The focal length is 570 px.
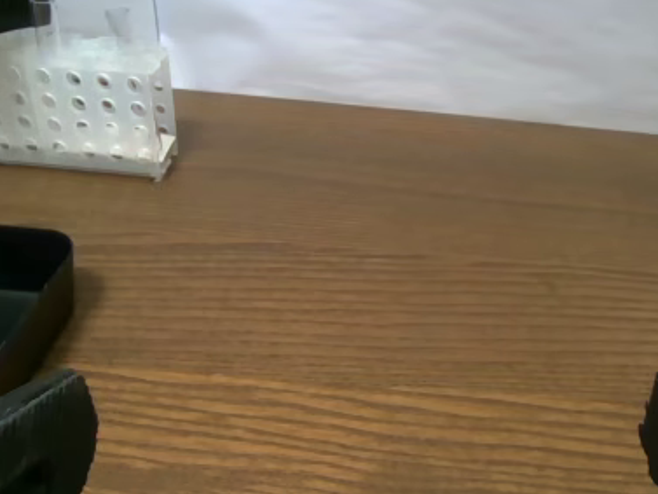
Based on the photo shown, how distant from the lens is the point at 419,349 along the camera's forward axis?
0.336 metres

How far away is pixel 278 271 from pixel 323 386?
10.1 cm

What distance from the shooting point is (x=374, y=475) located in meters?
0.270

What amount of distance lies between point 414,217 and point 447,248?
45 millimetres

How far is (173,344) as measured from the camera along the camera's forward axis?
1.082 feet

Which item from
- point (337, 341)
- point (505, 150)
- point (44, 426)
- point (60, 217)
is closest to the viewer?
point (44, 426)

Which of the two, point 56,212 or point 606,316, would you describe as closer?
point 606,316

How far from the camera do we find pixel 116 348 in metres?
0.325

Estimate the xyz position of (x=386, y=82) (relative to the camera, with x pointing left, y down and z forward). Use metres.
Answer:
(-0.062, -0.175, 0.602)

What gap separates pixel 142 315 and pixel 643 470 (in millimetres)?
285

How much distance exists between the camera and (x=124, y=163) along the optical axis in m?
0.466

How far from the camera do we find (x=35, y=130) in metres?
0.453

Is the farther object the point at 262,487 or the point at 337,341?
the point at 337,341

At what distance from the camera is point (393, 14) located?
1.838ft

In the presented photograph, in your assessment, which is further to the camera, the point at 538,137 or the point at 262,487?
the point at 538,137

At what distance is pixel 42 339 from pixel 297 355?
0.133 metres

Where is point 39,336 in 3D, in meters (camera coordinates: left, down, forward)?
(0.147, 0.045, 0.301)

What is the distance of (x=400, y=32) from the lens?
1.871 ft

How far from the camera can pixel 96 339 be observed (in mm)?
329

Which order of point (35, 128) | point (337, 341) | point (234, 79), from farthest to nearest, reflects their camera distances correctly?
1. point (234, 79)
2. point (35, 128)
3. point (337, 341)

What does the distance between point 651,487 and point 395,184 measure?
0.970 feet

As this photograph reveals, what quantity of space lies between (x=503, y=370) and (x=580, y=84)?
39.7 cm

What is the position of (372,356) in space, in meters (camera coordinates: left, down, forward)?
(-0.026, 0.063, 0.330)
